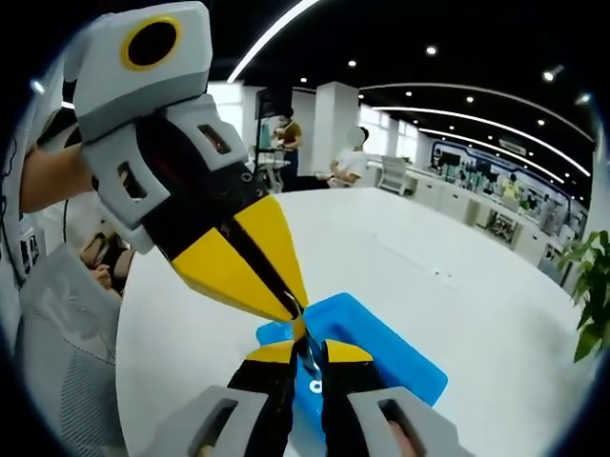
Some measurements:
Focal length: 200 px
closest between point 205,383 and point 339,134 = Point 205,383.
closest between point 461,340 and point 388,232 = Point 461,340.
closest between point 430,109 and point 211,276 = Point 211,276.
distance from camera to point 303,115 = 3.536 meters.
